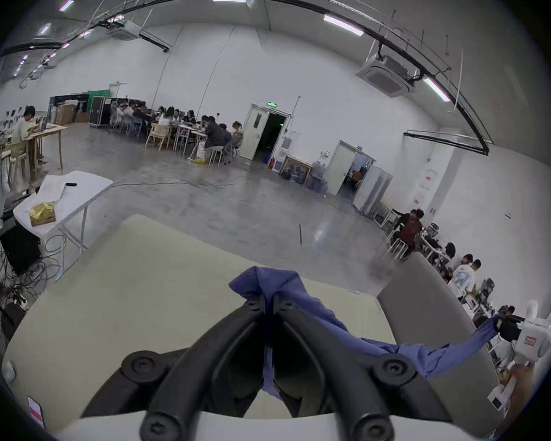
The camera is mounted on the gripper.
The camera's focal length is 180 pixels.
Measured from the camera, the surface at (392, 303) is 107 centimetres away.
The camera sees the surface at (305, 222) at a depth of 343 centimetres.
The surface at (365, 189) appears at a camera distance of 630 centimetres.
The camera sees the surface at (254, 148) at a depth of 652 centimetres.
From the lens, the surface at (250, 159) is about 671 centimetres away.
